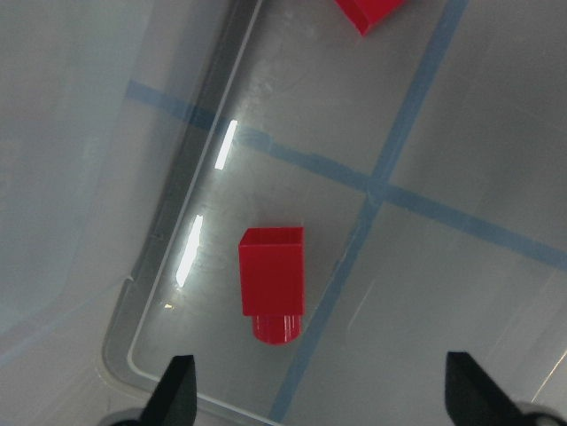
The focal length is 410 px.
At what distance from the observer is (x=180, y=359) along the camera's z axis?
0.14m

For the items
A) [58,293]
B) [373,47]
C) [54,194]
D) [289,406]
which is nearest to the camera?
[54,194]

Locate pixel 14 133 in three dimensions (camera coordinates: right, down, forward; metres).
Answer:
(-0.071, -0.021, 0.107)

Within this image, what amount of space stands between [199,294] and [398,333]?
4.62 inches

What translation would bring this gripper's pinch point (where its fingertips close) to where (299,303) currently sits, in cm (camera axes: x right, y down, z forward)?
(-0.6, -1.4, 3.8)

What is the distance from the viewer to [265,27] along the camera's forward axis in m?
0.20

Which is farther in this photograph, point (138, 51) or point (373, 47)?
point (373, 47)

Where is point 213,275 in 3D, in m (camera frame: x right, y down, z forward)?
(-0.042, 0.035, 0.236)

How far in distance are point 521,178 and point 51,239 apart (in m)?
0.22

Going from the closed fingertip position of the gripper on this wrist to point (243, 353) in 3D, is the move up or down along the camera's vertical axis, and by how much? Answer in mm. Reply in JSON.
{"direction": "down", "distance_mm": 26}

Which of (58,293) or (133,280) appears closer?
(58,293)

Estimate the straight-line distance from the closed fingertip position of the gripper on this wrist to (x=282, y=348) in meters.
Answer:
0.09

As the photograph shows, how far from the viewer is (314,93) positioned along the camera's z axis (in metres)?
0.21

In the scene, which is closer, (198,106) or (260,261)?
(260,261)

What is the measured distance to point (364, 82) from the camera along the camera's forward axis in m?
0.21

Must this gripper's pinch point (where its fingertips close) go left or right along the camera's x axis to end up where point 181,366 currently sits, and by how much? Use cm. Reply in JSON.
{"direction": "left", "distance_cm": 4.7}

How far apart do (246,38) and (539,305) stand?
0.21 meters

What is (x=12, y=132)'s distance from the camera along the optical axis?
10.7 cm

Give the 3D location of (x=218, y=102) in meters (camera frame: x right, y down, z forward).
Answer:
(-0.035, -0.058, 0.213)

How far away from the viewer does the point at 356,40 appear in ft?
0.67

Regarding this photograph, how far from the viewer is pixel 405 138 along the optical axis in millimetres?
213

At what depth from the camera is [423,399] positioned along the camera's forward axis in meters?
0.25

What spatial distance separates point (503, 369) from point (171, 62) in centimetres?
24.5

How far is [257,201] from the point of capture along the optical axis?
224 millimetres

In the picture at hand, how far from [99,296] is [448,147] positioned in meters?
0.20

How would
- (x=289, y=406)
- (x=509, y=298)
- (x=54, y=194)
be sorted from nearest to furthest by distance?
(x=54, y=194) < (x=509, y=298) < (x=289, y=406)
